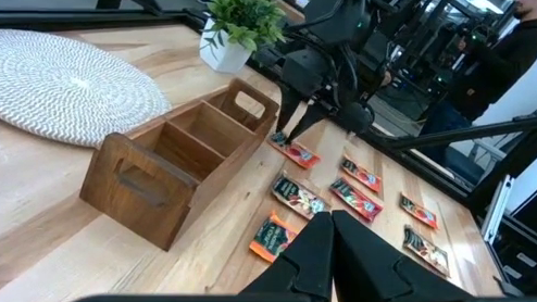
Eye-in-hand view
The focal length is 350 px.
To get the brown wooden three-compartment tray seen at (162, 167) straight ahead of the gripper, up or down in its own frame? Down.
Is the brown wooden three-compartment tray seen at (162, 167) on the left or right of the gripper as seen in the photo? Left.
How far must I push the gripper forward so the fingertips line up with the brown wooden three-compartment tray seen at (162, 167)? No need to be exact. ~13 cm.
